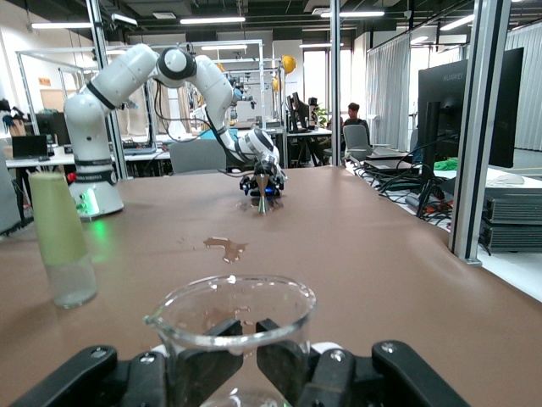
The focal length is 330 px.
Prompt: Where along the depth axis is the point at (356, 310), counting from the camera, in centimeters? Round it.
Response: 53

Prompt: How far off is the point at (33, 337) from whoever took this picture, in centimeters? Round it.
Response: 50

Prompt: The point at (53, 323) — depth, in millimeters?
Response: 535

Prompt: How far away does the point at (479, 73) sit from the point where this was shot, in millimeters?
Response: 576

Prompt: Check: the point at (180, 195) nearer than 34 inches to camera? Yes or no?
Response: no

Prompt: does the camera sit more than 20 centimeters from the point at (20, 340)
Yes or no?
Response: yes

